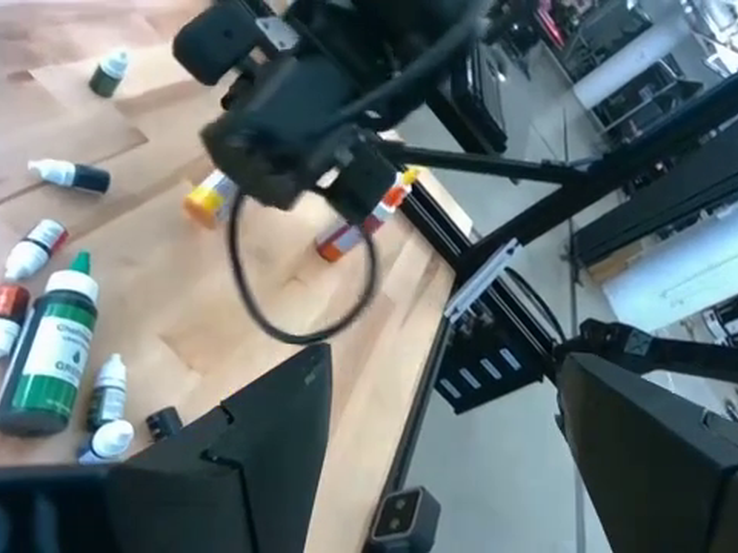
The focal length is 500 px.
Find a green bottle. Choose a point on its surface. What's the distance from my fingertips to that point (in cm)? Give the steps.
Where the fingertips would meet: at (451, 370), depth: about 11.0 cm
Green bottle: at (37, 397), depth: about 25.9 cm
Ahead = object depth - fingertip depth = 25.9 - 11.0 = 14.9 cm
Right of the fingertips: about -20.3 cm
Down from the fingertips: about 4.1 cm
Total distance = sqrt(ahead^2 + right^2 + down^2) = sqrt(14.9^2 + (-20.3)^2 + 4.1^2) = 25.5 cm
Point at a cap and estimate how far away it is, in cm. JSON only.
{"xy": [163, 423], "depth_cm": 31.8}
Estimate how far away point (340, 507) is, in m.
0.41
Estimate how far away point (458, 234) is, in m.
0.76
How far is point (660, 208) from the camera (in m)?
3.56
